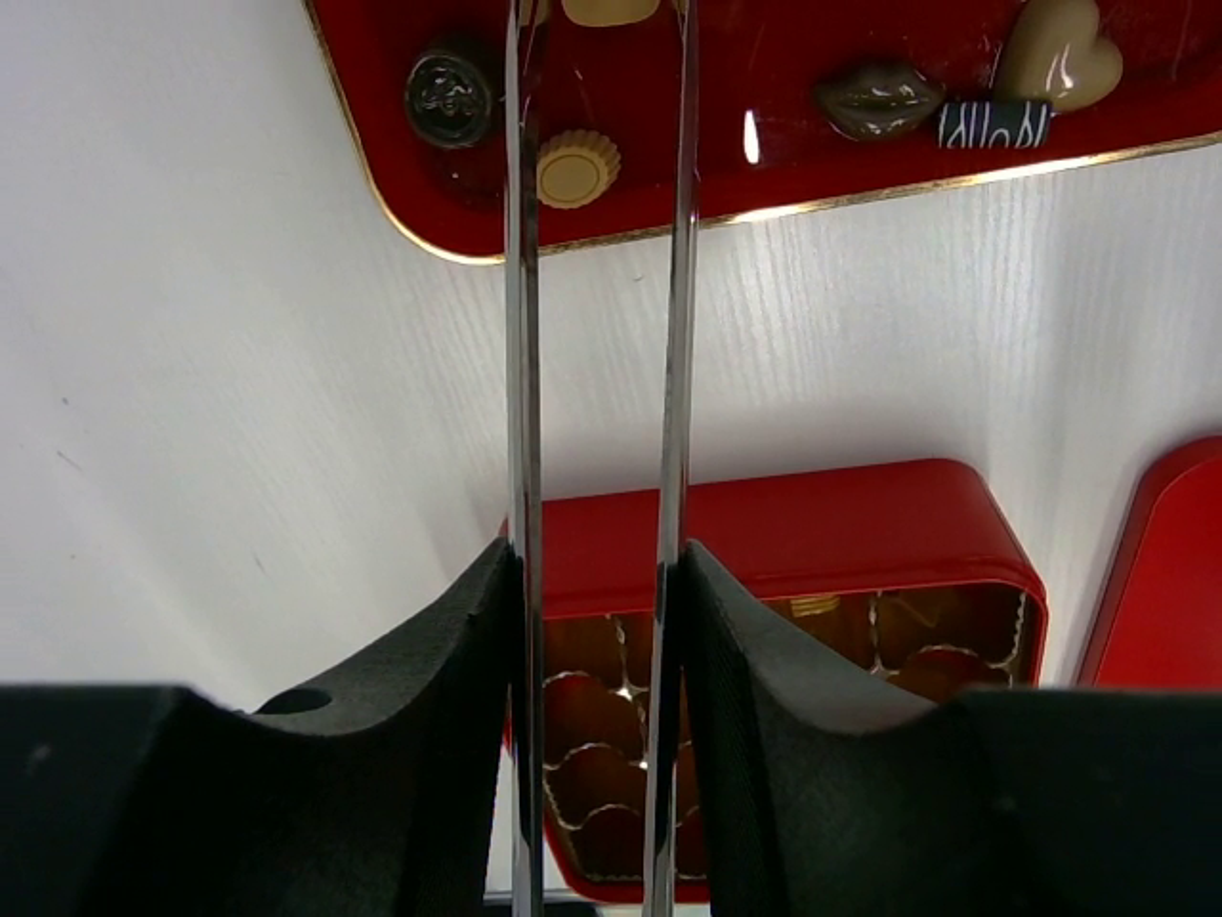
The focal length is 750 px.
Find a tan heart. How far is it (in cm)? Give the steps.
Pixel: (1058, 62)
Edge pixels: (1003, 56), (1121, 56)
Apparent size = 1121 - 1003 = 118 px
Actual size ≈ 2.8 cm
Depth = focal length · actual size / apparent size = 750 · 2.8 / 118 = 17.8 cm
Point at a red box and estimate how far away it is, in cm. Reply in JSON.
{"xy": [905, 549], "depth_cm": 22.4}
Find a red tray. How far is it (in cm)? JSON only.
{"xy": [766, 48], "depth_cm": 19.4}
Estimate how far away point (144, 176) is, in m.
0.227
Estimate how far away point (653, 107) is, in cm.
20.4
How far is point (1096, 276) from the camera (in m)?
0.221
